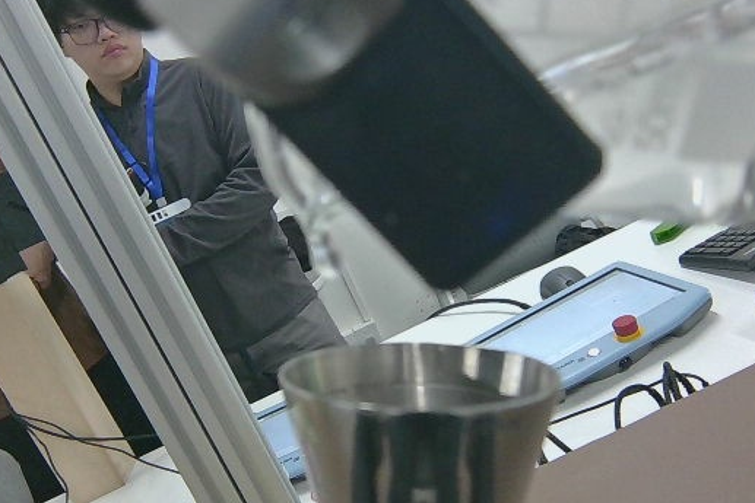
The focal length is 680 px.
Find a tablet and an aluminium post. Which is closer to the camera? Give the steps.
Tablet: pixel (592, 331), depth ≈ 88.2 cm
Aluminium post: pixel (94, 276), depth ≈ 45.8 cm
Compare the depths: 45.8 < 88.2
Closer: aluminium post
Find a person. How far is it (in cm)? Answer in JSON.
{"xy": [203, 231], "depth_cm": 137.3}
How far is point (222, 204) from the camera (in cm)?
138.0
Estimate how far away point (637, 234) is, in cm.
119.3
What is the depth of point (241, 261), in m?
1.44
